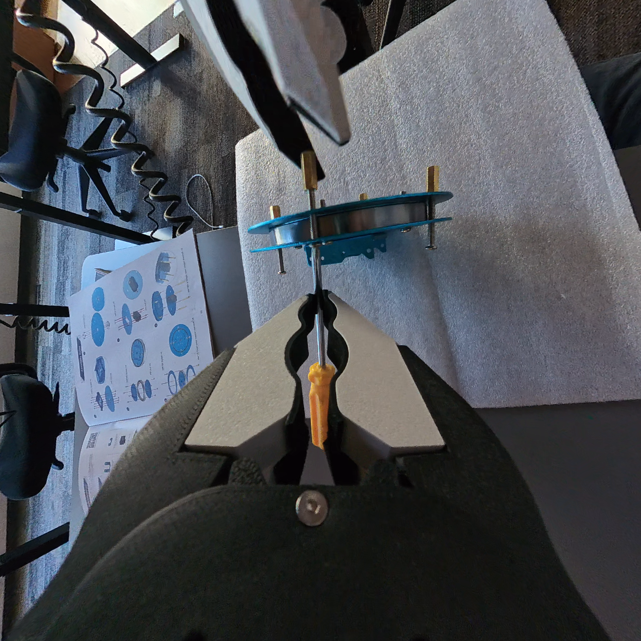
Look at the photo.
what is distance of the surface at (135, 292) to the camera

Estimated at 36.5 centimeters.

Tell me the distance between the surface at (106, 352) and the surface at (100, 5).

Roughly 294.2 centimeters in a straight line.

Is it the surface at (382, 10) or the surface at (89, 112) that's farther from the camera?

The surface at (382, 10) sits farther back.

Would you say the surface at (227, 79) lies more than 6 centimeters from where the camera is? Reply YES or NO.

YES

Let me know whether the surface at (363, 75) is farther from the camera than 10 centimeters. Reply YES or NO.

YES

Can you measure the surface at (89, 112) to the surface at (227, 79)?

~39.2 centimeters

